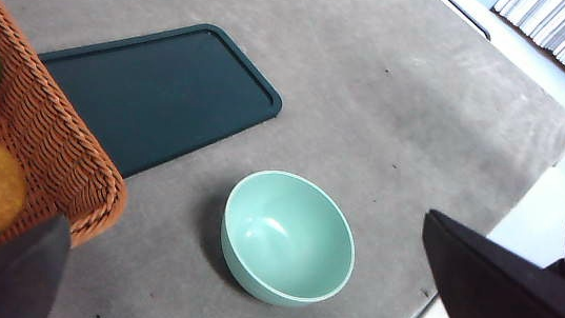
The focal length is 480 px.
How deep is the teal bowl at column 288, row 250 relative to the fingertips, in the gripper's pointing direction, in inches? About 10.6 in.
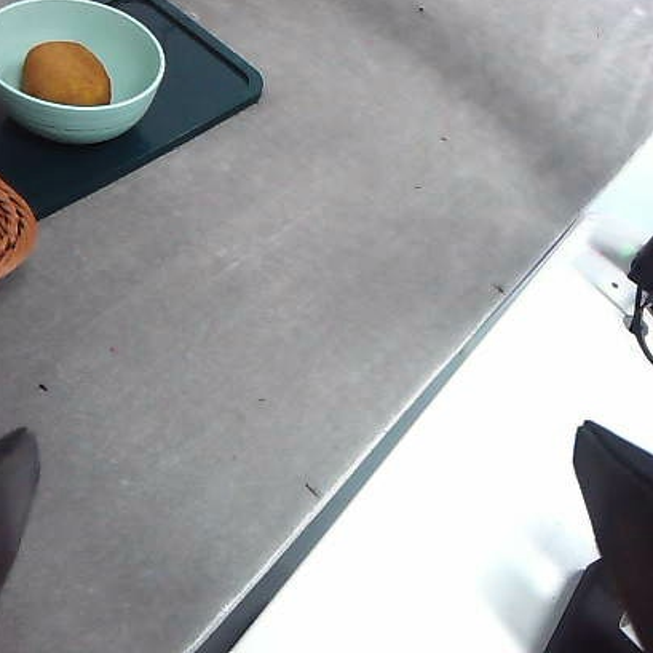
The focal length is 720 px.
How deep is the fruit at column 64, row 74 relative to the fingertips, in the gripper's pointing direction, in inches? About 15.5 in.
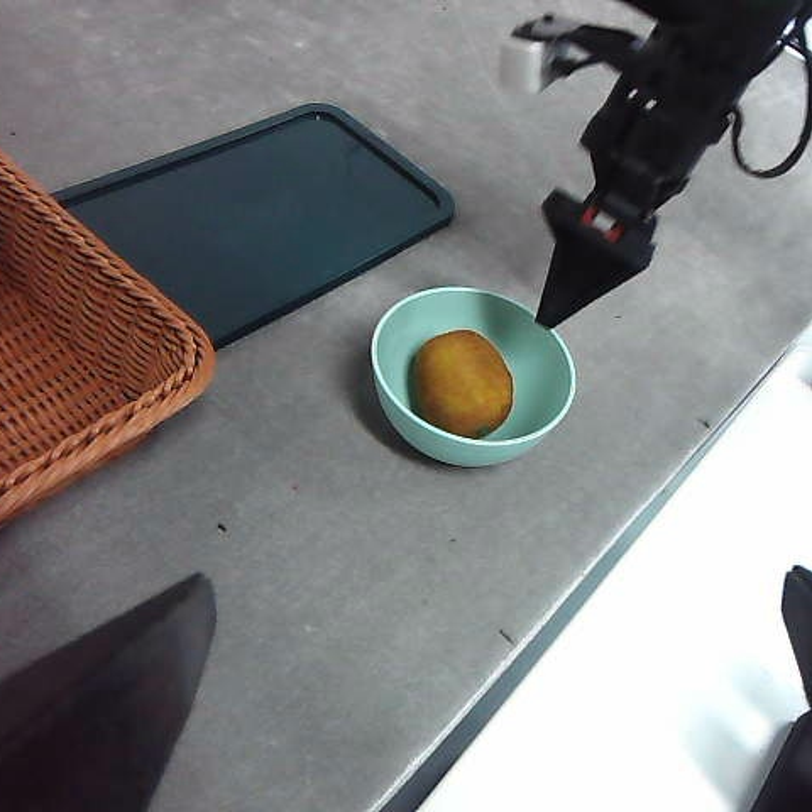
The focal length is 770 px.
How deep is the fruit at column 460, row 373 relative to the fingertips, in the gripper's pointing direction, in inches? About 12.6 in.
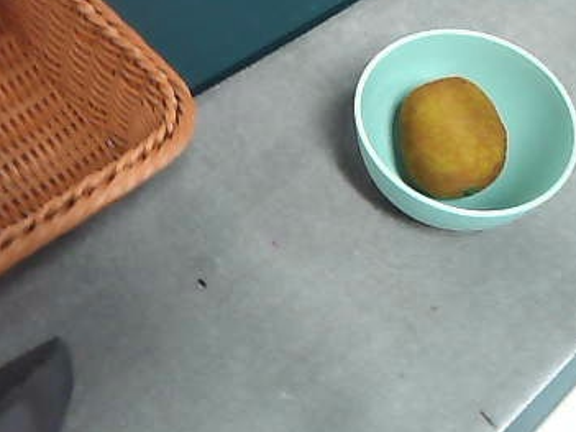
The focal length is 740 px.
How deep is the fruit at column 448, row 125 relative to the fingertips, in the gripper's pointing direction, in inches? About 10.9 in.
